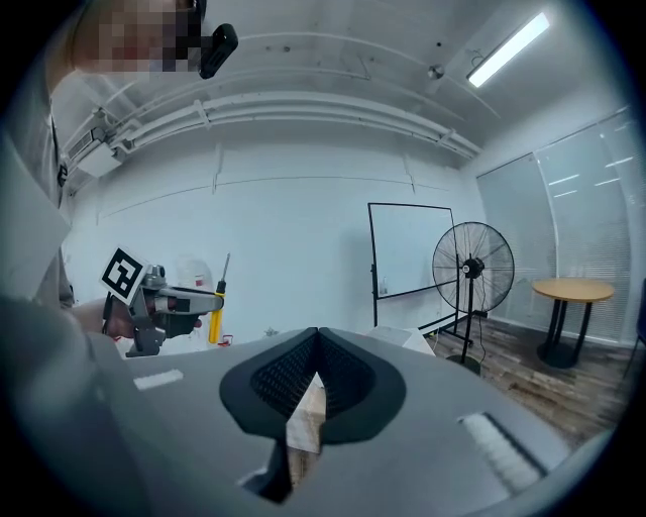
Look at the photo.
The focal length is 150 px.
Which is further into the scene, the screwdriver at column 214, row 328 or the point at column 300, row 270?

The point at column 300, row 270

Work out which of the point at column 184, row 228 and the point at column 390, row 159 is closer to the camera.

The point at column 184, row 228

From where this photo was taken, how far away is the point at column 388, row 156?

About 1.73 meters

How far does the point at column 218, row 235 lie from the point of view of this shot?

About 1.39 meters

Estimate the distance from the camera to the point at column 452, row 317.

About 1.73 meters

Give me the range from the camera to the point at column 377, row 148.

About 1.71 meters

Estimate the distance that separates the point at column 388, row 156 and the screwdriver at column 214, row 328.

About 2.35 meters

